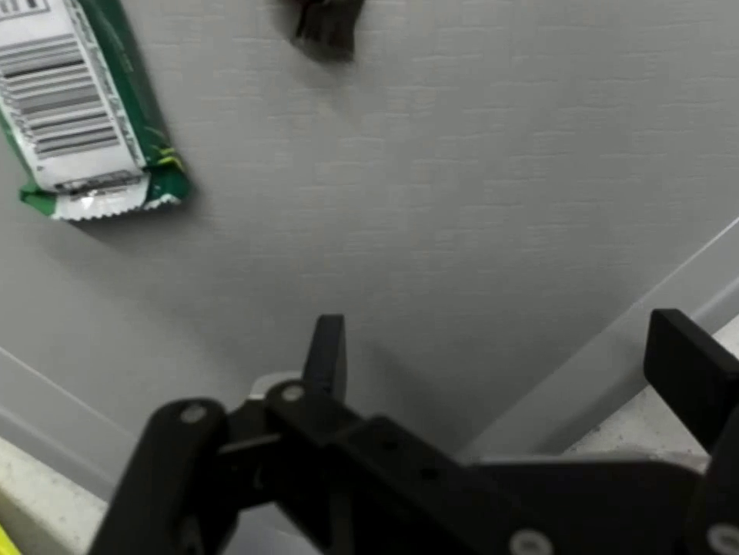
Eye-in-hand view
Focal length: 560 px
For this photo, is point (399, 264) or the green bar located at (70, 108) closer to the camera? green bar located at (70, 108)
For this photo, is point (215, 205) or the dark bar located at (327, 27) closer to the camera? dark bar located at (327, 27)
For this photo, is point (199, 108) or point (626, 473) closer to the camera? point (626, 473)
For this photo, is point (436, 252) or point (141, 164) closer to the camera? point (141, 164)
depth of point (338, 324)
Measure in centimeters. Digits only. 15.1
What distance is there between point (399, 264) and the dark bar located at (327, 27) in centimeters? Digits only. 8.3
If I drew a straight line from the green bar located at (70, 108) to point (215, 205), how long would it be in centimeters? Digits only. 5.2
